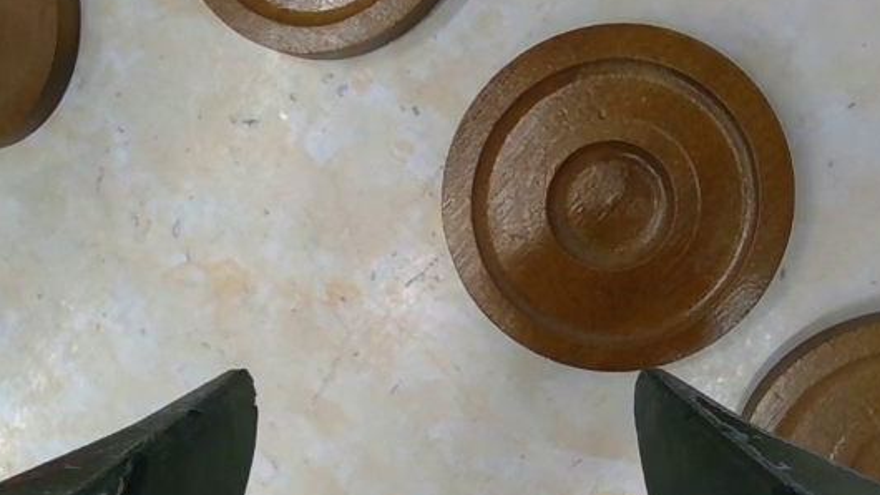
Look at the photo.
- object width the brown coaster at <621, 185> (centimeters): 10.8
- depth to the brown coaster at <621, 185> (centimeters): 23.0
